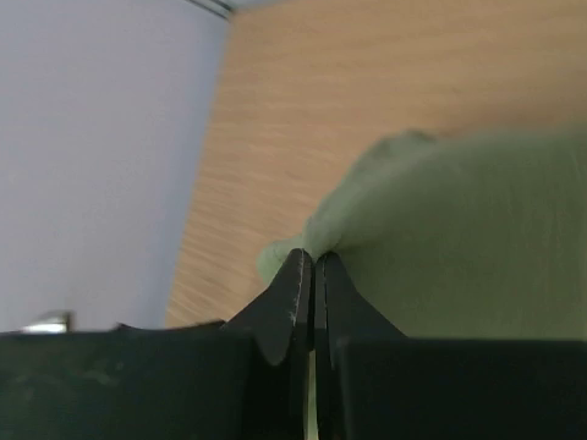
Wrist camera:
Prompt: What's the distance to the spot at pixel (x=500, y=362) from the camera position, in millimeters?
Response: 33 millimeters

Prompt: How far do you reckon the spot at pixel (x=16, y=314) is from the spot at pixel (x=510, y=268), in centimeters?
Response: 75.2 centimeters

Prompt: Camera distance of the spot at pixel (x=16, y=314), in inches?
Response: 30.5 inches

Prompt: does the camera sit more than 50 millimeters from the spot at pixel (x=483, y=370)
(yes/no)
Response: no

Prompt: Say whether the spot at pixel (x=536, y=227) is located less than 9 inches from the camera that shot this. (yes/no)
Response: no

